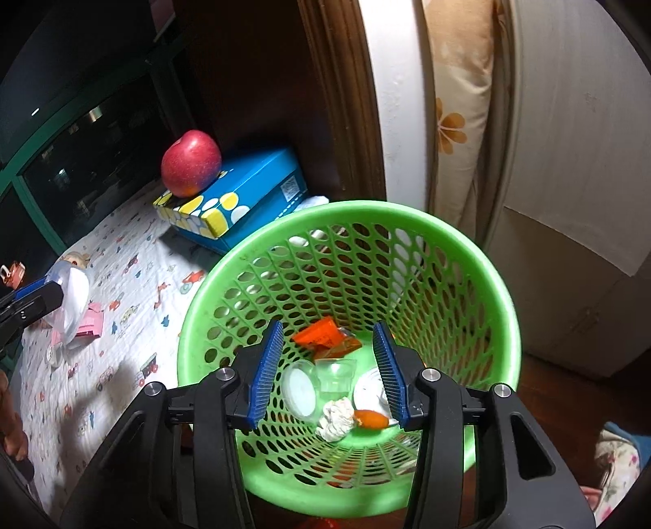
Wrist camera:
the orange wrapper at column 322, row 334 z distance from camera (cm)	33.1
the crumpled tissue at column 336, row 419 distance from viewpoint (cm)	28.7
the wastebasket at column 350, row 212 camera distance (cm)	25.5
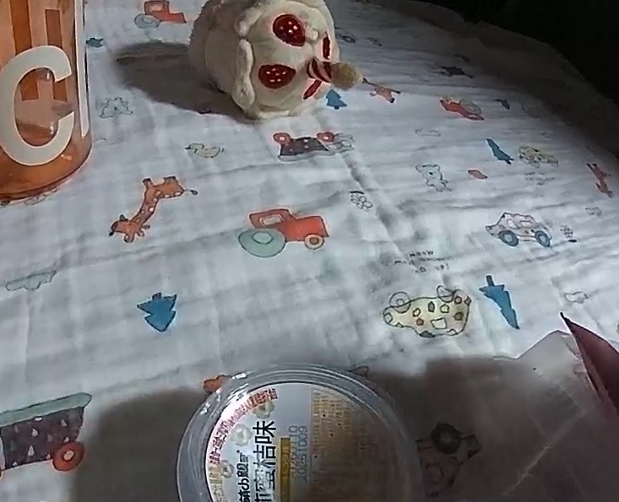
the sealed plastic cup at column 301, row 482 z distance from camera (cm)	13.8
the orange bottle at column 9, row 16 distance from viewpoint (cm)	17.2
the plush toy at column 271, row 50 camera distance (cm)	28.1
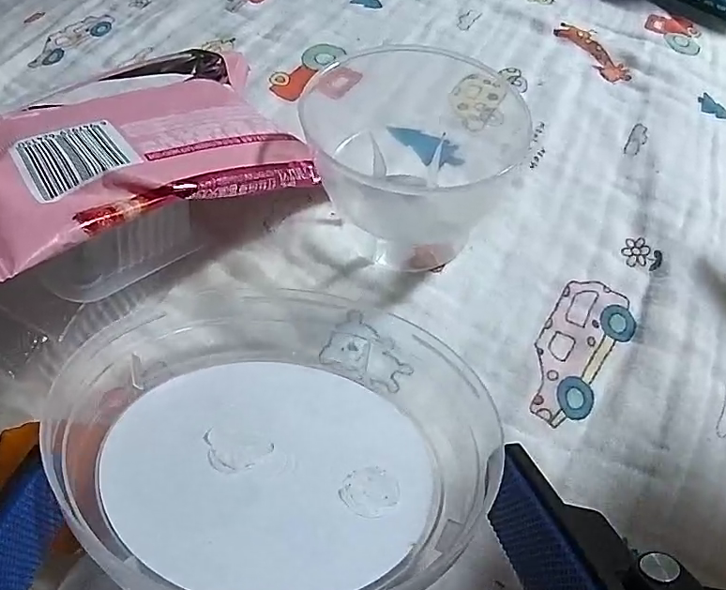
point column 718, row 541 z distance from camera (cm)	13.0
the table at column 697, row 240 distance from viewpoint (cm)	18.8
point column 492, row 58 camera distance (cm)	24.6
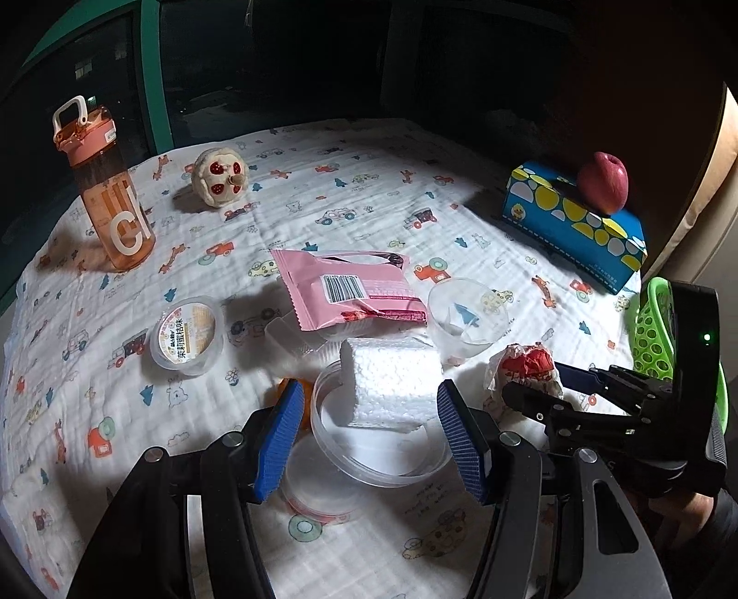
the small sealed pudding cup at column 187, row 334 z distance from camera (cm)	19.8
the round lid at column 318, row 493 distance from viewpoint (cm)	15.6
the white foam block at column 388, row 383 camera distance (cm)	16.1
